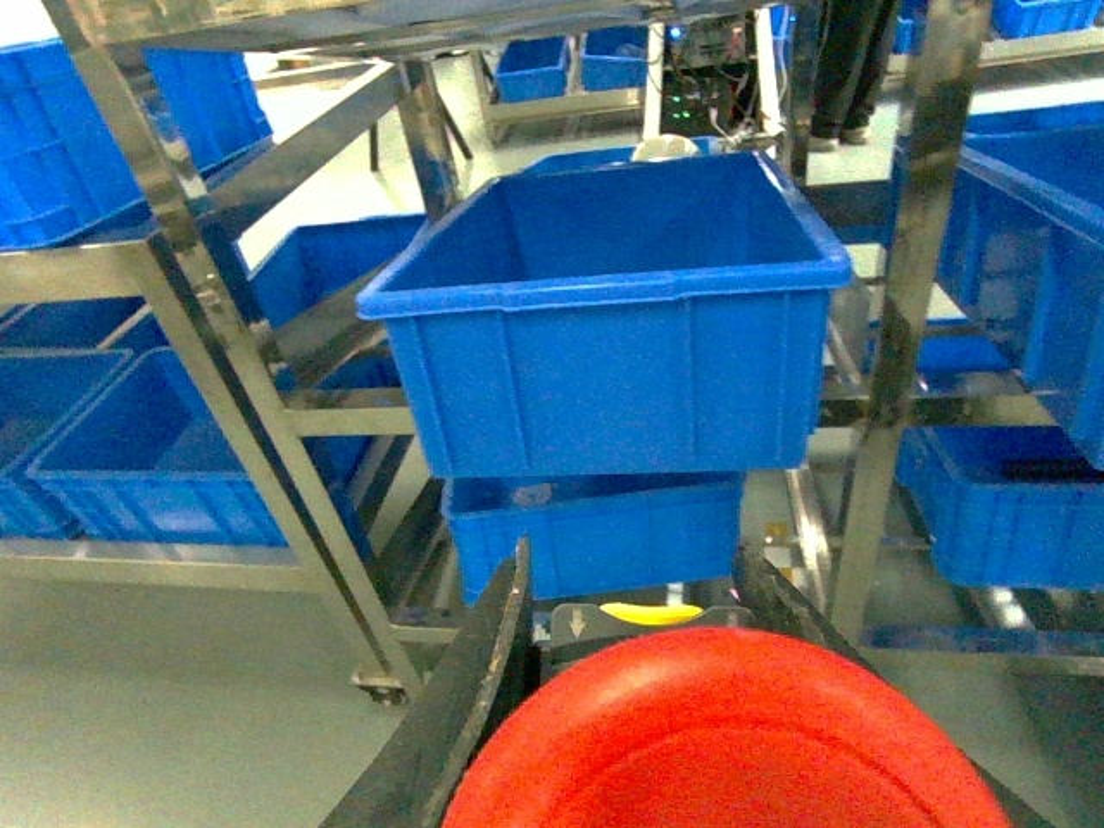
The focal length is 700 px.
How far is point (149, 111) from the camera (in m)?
0.610
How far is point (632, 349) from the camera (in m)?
0.511
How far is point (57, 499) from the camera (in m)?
1.107
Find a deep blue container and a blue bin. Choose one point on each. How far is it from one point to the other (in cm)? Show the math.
Deep blue container: at (1006, 533), depth: about 92.9 cm
Blue bin: at (611, 319), depth: about 49.8 cm
Gap across the image: about 60.1 cm
Depth gap = 92.9 - 49.8 = 43.1 cm
Straight-line distance = sqrt(gap across the image^2 + depth gap^2) = sqrt(60.1^2 + 43.1^2) = 74.0 cm
